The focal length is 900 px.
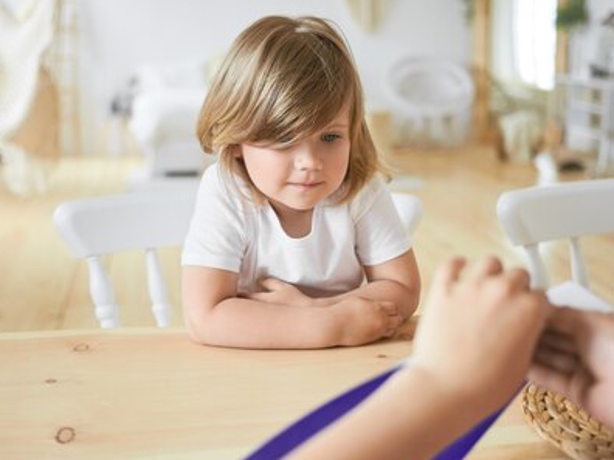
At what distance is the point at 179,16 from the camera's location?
740cm

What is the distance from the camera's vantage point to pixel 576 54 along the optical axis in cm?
755

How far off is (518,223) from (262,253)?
14.6 inches

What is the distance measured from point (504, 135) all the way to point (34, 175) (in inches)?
137

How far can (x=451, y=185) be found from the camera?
5.80 meters

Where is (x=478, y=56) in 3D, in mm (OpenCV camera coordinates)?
(1506, -1527, 7955)

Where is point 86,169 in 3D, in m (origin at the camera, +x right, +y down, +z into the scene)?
(-1.63, -0.45, 6.61)

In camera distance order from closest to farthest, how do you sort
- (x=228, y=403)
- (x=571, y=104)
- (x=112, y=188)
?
1. (x=228, y=403)
2. (x=112, y=188)
3. (x=571, y=104)

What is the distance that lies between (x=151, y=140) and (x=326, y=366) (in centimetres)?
505

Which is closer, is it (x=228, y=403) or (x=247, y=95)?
(x=228, y=403)

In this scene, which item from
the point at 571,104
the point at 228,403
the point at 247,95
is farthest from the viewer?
the point at 571,104

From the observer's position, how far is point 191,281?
100 centimetres

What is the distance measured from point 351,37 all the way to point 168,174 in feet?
8.68

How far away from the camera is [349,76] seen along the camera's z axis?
3.33ft

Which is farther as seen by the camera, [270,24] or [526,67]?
[526,67]

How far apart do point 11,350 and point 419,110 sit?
21.7 feet

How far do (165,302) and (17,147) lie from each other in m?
4.09

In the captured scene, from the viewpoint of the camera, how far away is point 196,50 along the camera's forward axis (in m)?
7.48

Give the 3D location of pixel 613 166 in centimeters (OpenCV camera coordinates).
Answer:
(208, -43, 616)

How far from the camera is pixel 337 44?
1.02m

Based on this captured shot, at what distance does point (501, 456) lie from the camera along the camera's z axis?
0.67 meters

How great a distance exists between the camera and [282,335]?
897 mm

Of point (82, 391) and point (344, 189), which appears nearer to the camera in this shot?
point (82, 391)
